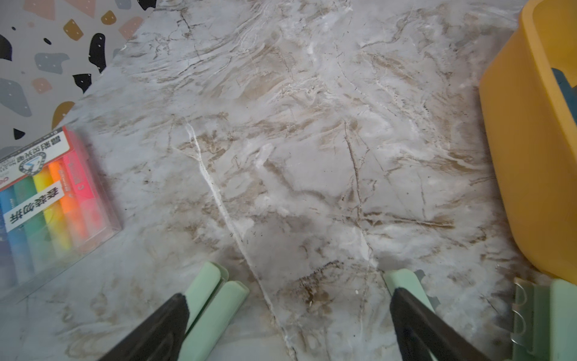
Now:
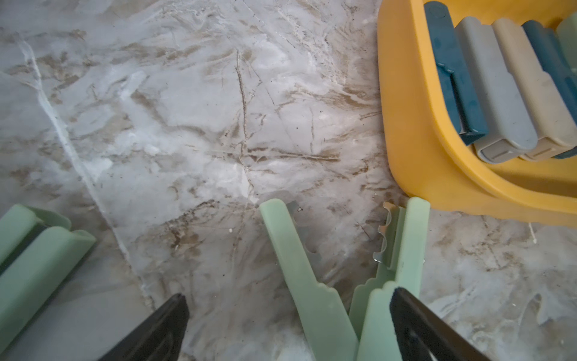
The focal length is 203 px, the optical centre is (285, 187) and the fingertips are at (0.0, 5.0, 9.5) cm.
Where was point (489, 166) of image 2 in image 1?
out of view
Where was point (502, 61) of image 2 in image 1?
out of view
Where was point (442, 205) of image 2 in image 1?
out of view
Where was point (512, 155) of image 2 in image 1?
out of view
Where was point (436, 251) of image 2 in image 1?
out of view
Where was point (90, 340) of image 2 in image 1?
out of view
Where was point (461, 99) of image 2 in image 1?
out of view
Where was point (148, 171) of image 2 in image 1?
[282, 230]
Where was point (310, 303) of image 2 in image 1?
out of view
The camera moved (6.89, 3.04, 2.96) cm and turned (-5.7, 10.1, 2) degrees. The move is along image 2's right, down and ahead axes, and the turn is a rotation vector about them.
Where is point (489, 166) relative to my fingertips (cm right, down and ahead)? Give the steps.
Match in image 1: out of view, so can't triangulate
Depth ≈ 18.0 cm
Right of the camera = (x - centre x) × depth / focal length = (489 - 285) × 18.0 / 203 = 18.1 cm
Down from the camera = (y - centre y) × depth / focal length = (166 - 187) × 18.0 / 203 = -1.9 cm
From the fingertips = (right, down, depth) - fingertips = (18.1, -1.9, 18.0) - (0.0, 5.0, 9.5) = (18.1, -6.9, 8.5) cm
If I closed now, would that point be between the fingertips? no
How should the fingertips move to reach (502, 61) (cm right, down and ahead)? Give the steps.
Match in image 1: out of view, so can't triangulate
Depth ≈ 17.7 cm
Right of the camera ≈ 19.0 cm
Down from the camera ≈ -10.4 cm
From the fingertips = (right, down, depth) - fingertips = (19.0, -10.4, 17.7) - (0.0, 5.0, 9.5) = (19.0, -15.4, 8.2) cm
If I closed now, would that point be between the fingertips? no
